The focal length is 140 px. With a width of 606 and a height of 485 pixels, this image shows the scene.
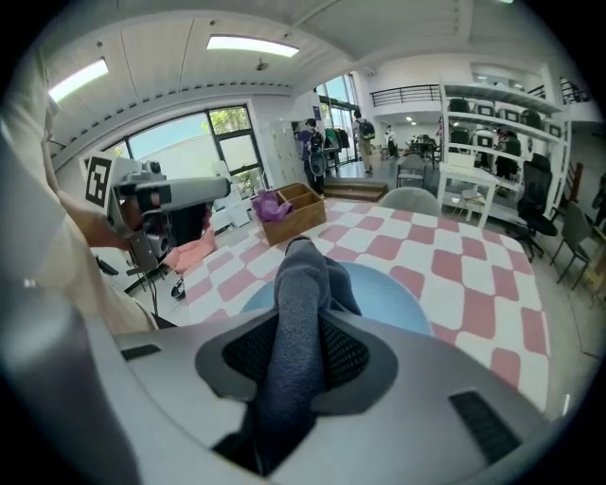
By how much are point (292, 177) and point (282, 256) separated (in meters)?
3.202

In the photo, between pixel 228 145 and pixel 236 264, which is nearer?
pixel 236 264

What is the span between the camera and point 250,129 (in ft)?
9.245

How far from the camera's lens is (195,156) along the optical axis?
2.303 m

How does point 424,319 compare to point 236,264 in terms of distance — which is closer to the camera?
point 424,319

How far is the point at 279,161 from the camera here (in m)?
2.855

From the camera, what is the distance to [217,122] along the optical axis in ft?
7.556

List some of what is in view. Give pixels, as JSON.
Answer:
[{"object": "dark grey-blue ribbed cloth", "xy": [297, 304]}]

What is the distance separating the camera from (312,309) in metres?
0.082

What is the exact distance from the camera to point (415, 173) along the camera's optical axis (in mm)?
2191

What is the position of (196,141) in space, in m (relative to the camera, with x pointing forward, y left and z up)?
(2.197, 2.142, 2.003)

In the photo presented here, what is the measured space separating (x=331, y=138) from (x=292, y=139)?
5.710 ft

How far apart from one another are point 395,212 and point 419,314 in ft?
1.178

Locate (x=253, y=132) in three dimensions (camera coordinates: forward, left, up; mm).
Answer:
(2877, 1148, 2581)

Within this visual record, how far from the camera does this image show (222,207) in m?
2.978

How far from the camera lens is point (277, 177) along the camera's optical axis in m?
3.165

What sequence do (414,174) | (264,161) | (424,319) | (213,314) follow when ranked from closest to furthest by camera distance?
(424,319) → (213,314) → (414,174) → (264,161)

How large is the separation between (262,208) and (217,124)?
3.532 metres
